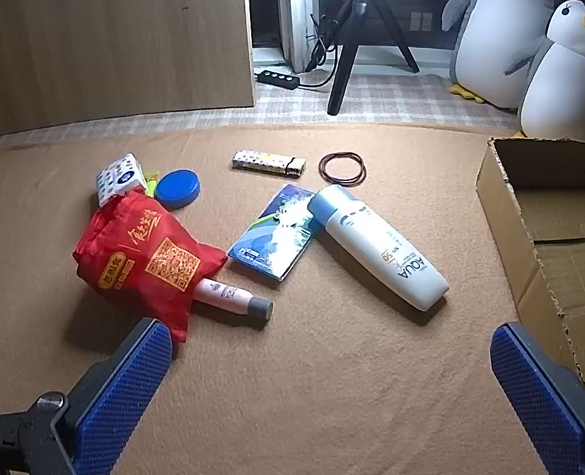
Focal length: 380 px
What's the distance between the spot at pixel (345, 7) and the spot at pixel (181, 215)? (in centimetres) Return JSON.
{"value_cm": 35.2}
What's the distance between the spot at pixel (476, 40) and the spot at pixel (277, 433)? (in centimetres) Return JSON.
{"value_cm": 52.7}
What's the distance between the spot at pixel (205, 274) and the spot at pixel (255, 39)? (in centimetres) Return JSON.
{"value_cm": 46.7}
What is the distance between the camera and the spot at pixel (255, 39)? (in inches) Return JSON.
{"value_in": 23.6}
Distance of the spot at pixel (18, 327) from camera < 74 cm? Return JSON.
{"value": true}
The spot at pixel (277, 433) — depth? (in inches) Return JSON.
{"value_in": 9.9}
